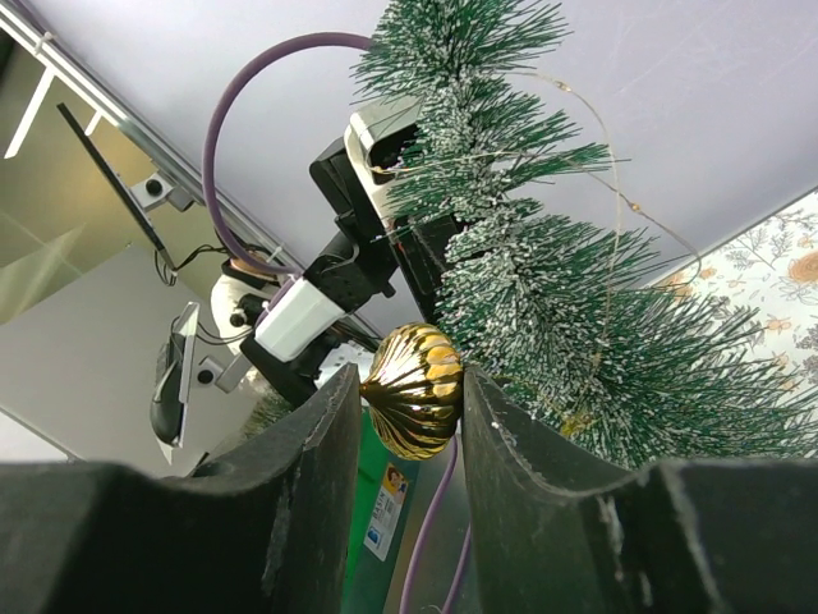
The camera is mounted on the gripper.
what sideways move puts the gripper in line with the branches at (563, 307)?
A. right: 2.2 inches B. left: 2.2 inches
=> A
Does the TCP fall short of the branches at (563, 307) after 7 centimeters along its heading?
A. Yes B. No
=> B
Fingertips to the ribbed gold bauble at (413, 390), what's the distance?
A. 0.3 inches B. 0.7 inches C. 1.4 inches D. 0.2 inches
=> B
